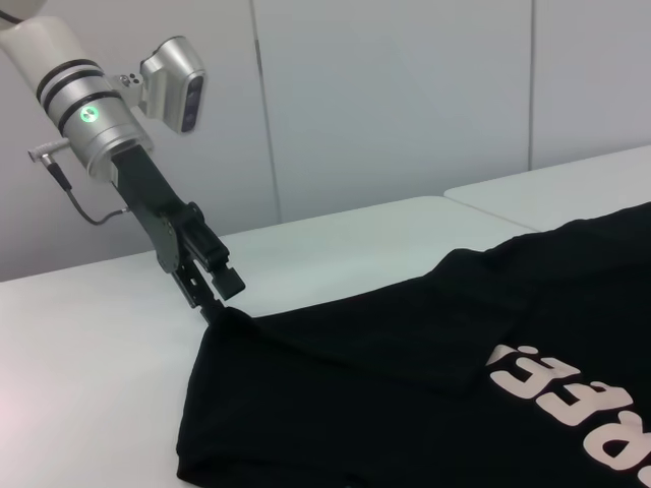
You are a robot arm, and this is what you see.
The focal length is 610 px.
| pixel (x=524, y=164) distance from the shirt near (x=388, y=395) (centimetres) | 64.1 |
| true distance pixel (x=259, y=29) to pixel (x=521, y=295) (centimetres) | 50.0 |
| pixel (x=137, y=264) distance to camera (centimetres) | 70.0 |
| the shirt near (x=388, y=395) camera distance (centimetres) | 40.3 |
